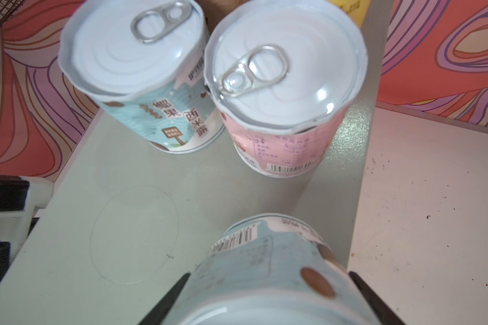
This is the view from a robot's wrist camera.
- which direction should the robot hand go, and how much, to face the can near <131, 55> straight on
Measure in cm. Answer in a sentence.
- Relative to where the gripper currently aims, the can near <131, 55> lies 6.7 cm left and 9.3 cm up.
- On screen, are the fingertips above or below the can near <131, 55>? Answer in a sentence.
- The fingertips appear below the can near <131, 55> in the photo.
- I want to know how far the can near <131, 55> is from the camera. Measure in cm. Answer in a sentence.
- The camera sees the can near <131, 55> at a depth of 9.9 cm.
